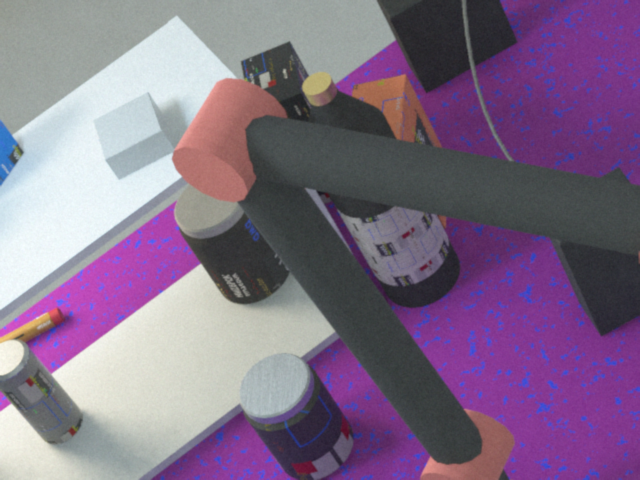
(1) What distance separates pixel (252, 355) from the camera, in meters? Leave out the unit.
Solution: 2.03
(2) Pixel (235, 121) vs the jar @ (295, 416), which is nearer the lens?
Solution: pixel (235, 121)
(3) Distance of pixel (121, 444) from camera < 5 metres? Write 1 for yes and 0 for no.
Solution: 1
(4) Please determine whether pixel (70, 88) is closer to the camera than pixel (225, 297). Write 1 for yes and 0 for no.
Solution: 0
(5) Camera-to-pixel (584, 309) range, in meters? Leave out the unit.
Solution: 1.89
